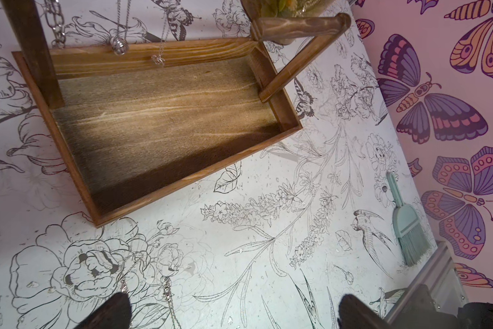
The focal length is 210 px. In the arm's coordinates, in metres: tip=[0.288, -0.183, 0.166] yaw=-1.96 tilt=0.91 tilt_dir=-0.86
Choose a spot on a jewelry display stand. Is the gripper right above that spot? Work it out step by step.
Jewelry display stand: at (148, 126)
Spot straight below the gripper: (160, 278)
Error right in the picture ≈ -0.030 m
Error up in the picture ≈ 0.156 m
Picture right, in the arm's axes = (cos(yaw), sin(yaw)) = (cos(-1.96), sin(-1.96)) = (-0.379, -0.925)
Picture up, in the arm's axes = (-sin(yaw), cos(yaw)) = (0.925, -0.379)
Move = error right × picture right + error up × picture up = -0.030 × (-0.379, -0.925) + 0.156 × (0.925, -0.379) = (0.156, -0.031) m
Goal = tip + move = (0.288, -0.183) + (0.156, -0.031) = (0.444, -0.214) m
Distance to move = √(0.156² + (-0.031)²) = 0.159 m
Lined up (within 0.02 m)? 0.159 ≥ 0.02, so no
